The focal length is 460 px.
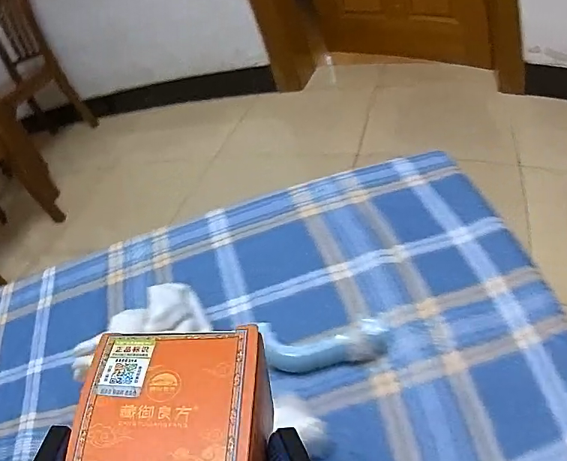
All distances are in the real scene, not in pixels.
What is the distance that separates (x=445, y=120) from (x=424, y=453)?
1443 millimetres

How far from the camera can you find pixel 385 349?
0.239m

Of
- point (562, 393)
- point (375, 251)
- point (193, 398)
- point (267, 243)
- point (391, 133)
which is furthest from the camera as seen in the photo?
point (391, 133)

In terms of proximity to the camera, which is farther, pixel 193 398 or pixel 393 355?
pixel 393 355

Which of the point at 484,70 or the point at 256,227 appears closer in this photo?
the point at 256,227

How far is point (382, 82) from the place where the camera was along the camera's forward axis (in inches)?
69.01

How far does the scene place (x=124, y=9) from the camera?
5.789 ft

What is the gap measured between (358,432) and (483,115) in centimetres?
149.0

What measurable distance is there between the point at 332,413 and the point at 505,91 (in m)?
1.691

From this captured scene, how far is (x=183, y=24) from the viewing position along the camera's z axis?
1.779 metres

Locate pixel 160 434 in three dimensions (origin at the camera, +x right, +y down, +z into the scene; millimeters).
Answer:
(-27, 46, 96)

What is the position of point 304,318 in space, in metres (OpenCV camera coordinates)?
(0.013, 0.050, 0.267)

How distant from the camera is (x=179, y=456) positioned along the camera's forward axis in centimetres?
9.2

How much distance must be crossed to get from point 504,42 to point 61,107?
6.894ft

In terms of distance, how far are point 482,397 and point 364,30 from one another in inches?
78.15

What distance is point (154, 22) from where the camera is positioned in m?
1.794

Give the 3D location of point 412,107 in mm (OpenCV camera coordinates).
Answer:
(468, -440, 1566)

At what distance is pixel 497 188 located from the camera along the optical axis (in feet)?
3.837

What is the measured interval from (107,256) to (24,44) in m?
2.120

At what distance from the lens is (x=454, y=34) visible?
1694 millimetres

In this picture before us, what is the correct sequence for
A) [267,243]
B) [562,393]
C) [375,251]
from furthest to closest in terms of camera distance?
1. [267,243]
2. [375,251]
3. [562,393]

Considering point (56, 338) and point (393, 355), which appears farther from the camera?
point (56, 338)

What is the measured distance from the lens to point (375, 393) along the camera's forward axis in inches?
8.68
